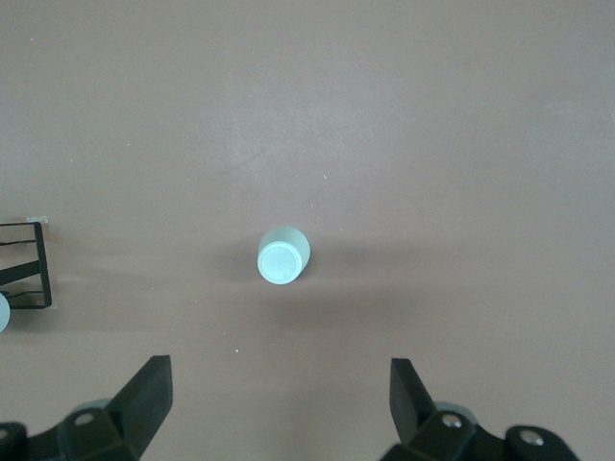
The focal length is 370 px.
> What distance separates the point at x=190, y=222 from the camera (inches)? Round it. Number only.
22
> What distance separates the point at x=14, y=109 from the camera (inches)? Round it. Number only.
21
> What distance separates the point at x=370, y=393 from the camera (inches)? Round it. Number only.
23
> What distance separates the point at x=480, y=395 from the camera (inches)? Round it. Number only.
23
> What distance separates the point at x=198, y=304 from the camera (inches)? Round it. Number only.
22
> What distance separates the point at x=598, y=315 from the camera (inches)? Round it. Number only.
22
